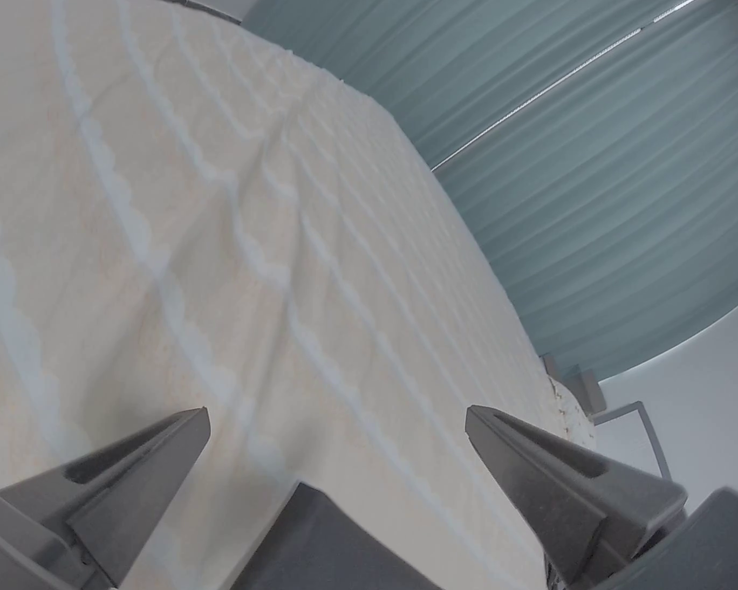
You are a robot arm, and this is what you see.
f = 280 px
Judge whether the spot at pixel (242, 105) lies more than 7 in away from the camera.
yep
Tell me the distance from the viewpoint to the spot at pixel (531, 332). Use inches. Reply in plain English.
By my estimate, the spot at pixel (531, 332) is 63.5 in from the camera.
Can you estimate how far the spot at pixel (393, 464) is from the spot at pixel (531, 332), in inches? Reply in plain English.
The distance from the spot at pixel (531, 332) to the spot at pixel (393, 464) is 67.5 in.
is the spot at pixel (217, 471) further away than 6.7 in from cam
nope
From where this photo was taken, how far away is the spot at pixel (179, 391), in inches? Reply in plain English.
The spot at pixel (179, 391) lies at roughly 4.4 in from the camera.
